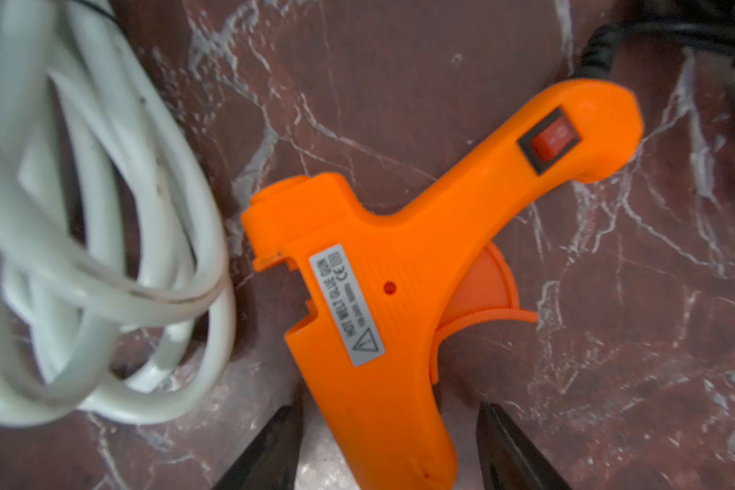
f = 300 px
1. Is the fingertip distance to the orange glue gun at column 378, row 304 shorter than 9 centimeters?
yes
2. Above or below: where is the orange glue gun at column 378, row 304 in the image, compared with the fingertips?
above
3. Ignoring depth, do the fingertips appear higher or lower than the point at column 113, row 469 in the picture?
higher
